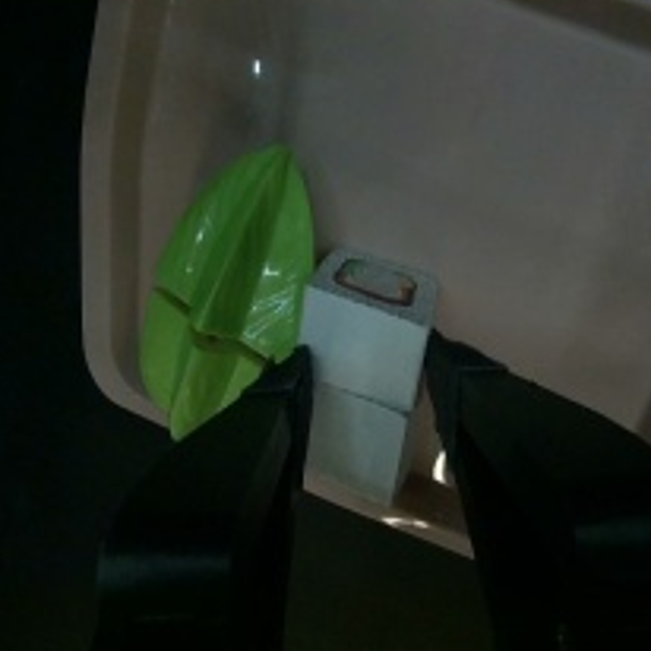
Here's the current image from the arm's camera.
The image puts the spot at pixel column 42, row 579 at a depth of 25.2 cm.
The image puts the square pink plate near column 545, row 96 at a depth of 15.8 cm.
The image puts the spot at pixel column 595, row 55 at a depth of 15.2 cm.
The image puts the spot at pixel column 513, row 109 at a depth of 16.1 cm.
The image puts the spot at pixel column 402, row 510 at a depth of 19.4 cm.
